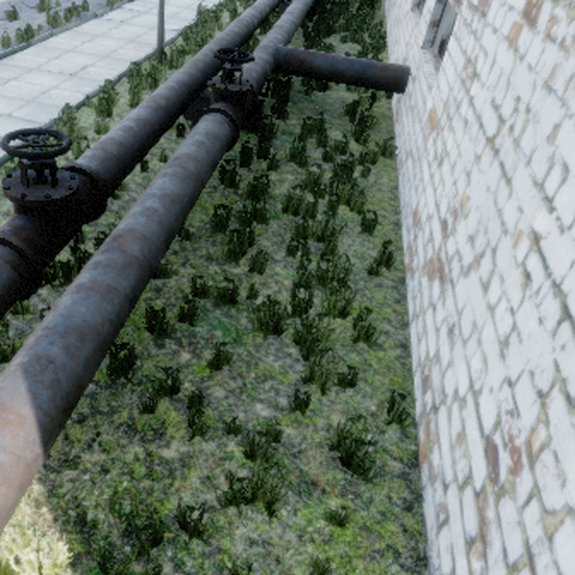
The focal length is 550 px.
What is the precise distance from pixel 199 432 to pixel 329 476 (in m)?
1.22

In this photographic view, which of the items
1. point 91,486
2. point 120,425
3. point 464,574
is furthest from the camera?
point 120,425

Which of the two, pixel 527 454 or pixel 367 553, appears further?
pixel 367 553

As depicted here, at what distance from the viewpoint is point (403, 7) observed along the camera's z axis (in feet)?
56.9

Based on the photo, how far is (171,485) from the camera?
456cm

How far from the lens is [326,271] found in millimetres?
7178

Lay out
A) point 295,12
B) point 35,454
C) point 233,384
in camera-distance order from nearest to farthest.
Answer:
point 35,454
point 233,384
point 295,12

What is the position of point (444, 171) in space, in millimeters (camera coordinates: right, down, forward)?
(1852, -1415, 7005)

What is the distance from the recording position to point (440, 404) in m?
5.09

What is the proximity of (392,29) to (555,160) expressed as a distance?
1733 centimetres

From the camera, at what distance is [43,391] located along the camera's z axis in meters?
3.53

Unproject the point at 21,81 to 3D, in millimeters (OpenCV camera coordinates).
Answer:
(-6056, -4679, 11680)

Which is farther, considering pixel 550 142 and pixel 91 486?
pixel 91 486

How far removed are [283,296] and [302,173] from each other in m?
3.78

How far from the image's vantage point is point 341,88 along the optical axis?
14.8 metres

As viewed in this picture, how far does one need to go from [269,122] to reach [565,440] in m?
10.1

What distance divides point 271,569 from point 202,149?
5017 millimetres

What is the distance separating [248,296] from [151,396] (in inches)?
78.3

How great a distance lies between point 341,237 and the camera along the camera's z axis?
8.44 metres

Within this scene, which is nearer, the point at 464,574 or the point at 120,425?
the point at 464,574

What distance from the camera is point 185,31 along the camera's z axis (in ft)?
57.0

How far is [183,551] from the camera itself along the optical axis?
4.13 metres

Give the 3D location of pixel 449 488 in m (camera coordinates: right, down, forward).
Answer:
(1.21, 1.55, 4.43)
